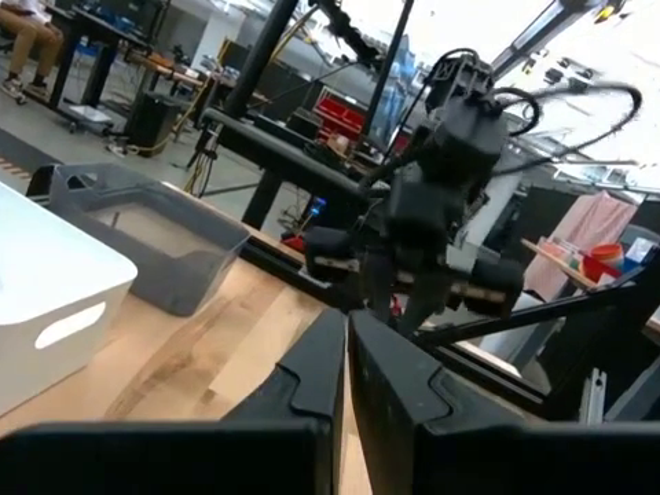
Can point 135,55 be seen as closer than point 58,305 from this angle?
No

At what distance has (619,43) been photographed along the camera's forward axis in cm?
378.1

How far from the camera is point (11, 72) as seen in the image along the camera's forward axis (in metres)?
3.87

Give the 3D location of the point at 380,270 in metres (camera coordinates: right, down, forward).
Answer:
(0.042, 0.019, 0.383)

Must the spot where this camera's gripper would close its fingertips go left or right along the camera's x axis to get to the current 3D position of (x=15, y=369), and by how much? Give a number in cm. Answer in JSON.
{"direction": "left", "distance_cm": 18.0}

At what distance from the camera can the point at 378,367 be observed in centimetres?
7.7

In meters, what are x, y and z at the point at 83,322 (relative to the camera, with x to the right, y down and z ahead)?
(-0.160, 0.049, 0.279)

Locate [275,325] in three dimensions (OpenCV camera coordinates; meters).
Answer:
(-0.066, 0.094, 0.537)

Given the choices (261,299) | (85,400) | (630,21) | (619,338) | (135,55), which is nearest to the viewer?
(85,400)

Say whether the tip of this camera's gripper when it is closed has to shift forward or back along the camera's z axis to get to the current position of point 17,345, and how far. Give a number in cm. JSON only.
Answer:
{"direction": "forward", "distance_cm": 11.6}

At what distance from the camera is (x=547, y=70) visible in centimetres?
409.8

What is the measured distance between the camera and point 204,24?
4.52 m

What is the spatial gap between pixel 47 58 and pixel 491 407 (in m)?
4.89

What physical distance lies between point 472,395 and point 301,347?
0.102 feet

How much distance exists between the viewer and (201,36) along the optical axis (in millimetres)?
4540

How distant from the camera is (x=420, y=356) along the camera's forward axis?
0.08 m

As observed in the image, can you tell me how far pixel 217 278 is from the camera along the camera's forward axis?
473 mm

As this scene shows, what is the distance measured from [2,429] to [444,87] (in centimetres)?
41.6

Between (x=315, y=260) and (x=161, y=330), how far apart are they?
0.16 meters

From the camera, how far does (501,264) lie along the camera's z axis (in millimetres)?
380

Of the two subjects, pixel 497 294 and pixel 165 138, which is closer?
pixel 497 294

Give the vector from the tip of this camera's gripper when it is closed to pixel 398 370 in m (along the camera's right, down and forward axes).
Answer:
(0.007, 0.000, -0.036)

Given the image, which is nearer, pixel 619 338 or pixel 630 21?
pixel 619 338

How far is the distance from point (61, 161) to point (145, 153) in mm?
1235

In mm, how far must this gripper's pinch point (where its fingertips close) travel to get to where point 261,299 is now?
488

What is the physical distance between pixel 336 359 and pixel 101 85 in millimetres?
4944

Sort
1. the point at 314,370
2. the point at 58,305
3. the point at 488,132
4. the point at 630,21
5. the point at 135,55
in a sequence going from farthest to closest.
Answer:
the point at 135,55, the point at 630,21, the point at 488,132, the point at 58,305, the point at 314,370
